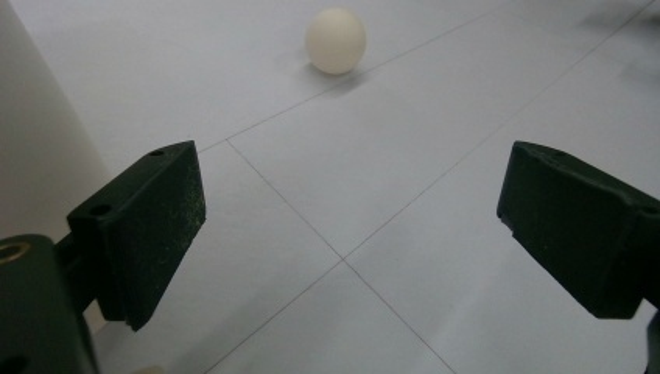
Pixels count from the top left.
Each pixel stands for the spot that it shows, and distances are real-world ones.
Q: Please compute the straight-line distance between pixel <100, 30> and pixel <389, 102>.
A: 21.4 cm
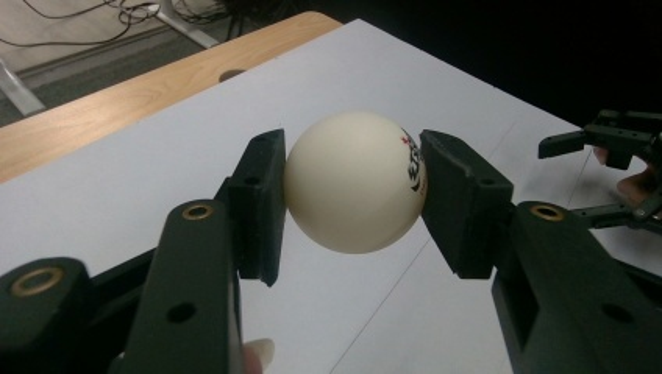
Q: Please compute the straight-line distance between pixel <200, 77> and pixel <628, 162>.
A: 49.4 cm
